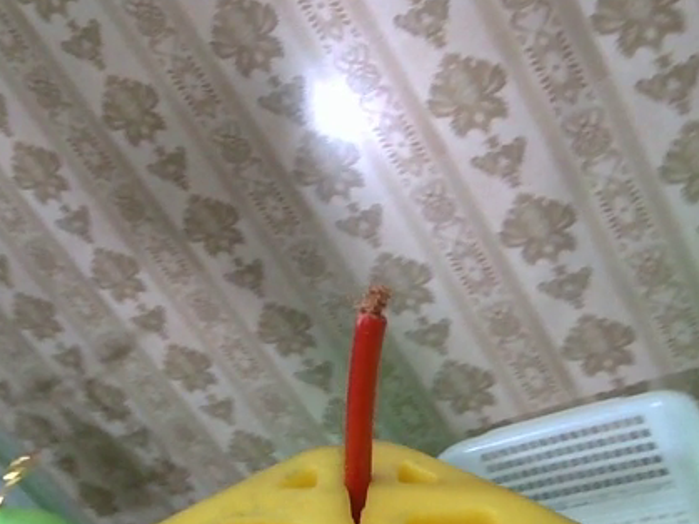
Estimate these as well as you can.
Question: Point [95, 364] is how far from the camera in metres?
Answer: 0.788

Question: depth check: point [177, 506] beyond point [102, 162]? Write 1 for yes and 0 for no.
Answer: 1

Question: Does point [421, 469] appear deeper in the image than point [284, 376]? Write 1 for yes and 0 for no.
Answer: 0

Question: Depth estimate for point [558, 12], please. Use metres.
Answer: 0.483

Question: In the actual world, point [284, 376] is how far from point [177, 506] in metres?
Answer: 0.302

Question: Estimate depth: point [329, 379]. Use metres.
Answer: 0.712

